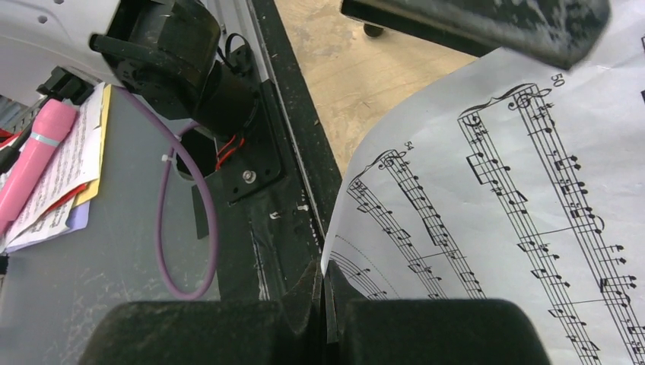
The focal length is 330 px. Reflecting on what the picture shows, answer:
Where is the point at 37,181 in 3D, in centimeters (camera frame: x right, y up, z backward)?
(-47.7, 0.8, -53.5)

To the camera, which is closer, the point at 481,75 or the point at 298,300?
the point at 298,300

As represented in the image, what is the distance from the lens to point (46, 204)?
494 millimetres

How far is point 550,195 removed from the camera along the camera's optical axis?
0.124 metres

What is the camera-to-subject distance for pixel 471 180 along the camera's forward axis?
133 mm

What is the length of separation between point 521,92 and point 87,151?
57.1cm

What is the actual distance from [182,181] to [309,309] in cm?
34.5

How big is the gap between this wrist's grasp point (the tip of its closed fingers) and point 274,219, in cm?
17.1

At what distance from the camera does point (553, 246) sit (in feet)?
0.432

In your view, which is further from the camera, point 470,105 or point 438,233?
point 438,233

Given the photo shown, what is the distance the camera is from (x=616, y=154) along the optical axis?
111 millimetres

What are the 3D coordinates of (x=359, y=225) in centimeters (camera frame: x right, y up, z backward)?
(1.4, -1.7, -14.4)

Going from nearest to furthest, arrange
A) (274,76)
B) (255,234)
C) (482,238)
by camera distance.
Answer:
(482,238) → (255,234) → (274,76)

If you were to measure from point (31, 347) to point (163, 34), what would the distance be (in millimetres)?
445

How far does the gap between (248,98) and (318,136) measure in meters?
0.090

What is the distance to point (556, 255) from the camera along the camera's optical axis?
133mm

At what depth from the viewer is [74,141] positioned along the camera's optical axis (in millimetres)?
526

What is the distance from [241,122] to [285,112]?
48 millimetres

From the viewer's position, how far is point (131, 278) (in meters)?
0.371

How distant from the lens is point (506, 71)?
0.374 ft

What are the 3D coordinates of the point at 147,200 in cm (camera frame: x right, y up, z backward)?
(-22.2, -1.7, -40.3)

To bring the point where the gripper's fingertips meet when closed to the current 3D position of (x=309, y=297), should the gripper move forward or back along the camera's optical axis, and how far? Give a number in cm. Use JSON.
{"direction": "back", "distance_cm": 5.2}

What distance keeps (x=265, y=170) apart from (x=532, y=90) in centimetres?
25.4

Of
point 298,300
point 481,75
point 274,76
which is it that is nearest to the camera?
point 298,300

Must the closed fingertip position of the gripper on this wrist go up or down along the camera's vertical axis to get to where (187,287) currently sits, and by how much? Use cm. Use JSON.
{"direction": "down", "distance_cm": 6.5}

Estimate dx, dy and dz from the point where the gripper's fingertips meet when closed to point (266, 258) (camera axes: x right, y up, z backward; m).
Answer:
(-0.054, -0.030, -0.154)

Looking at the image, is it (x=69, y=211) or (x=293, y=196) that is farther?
(x=69, y=211)
